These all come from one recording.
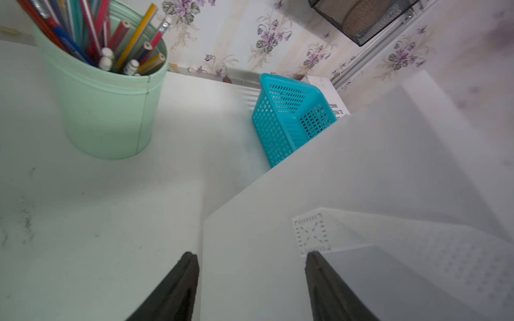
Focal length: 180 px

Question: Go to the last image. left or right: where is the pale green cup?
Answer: left

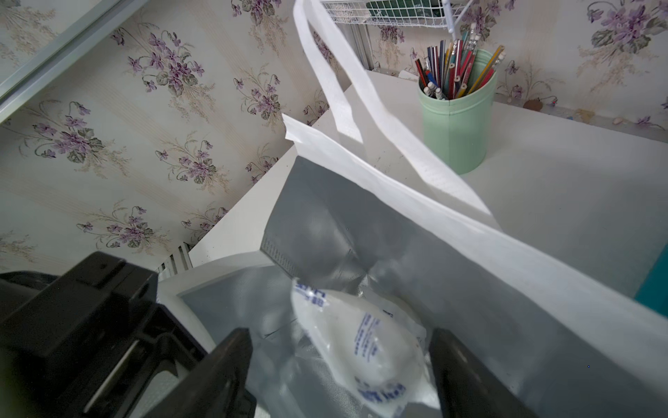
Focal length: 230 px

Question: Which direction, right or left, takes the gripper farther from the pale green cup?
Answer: left

